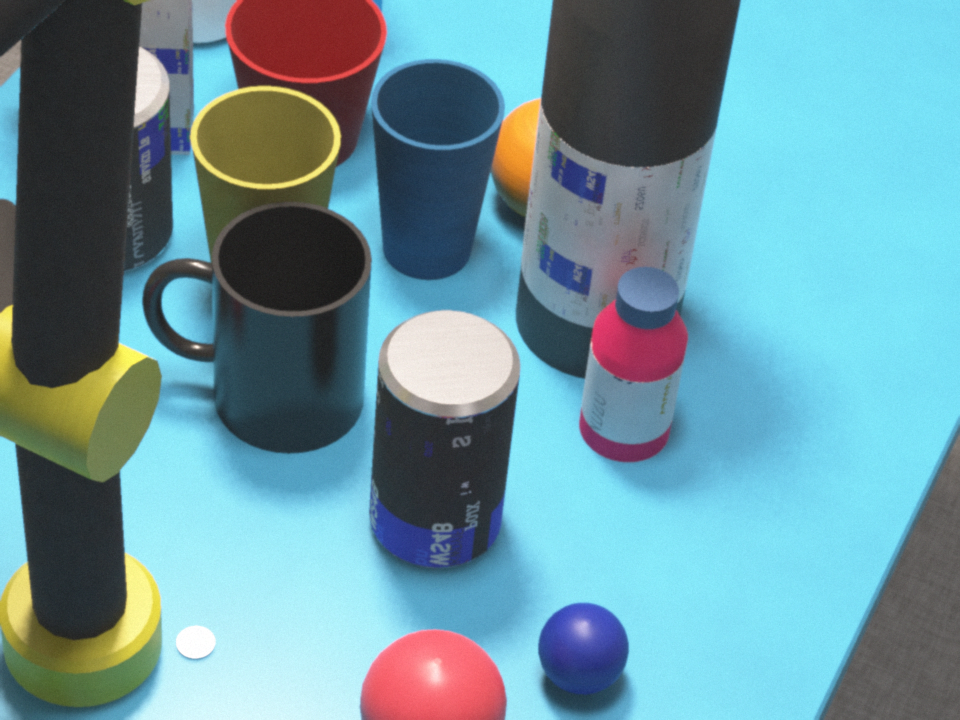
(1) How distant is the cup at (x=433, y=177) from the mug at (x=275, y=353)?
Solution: ~0.14 metres.
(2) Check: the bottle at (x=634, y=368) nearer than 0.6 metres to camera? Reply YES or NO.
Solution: NO.
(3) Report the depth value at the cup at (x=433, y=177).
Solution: ~1.28 metres.
